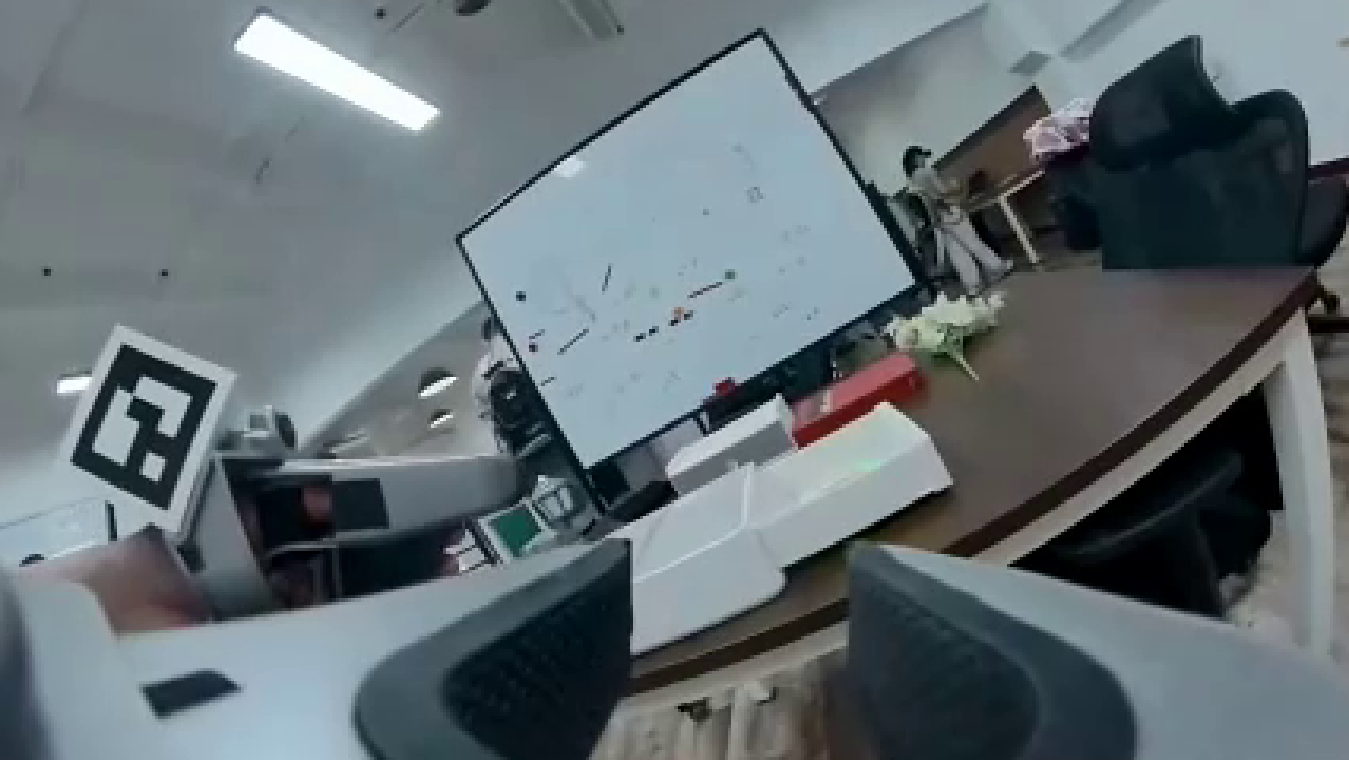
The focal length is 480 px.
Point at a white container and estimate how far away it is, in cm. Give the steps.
Location: (824, 505)
Edges: (756, 528), (930, 437)
Size in the image = sqrt((930 - 756)**2 + (528 - 437)**2) = 196 px
Physical size ~ 19.7 cm
Distance = focal length * physical size / size in the image = 480 * 19.7 / 196 = 48.2 cm
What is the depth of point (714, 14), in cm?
330.9
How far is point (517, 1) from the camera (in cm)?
281.1
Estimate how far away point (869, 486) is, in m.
0.453
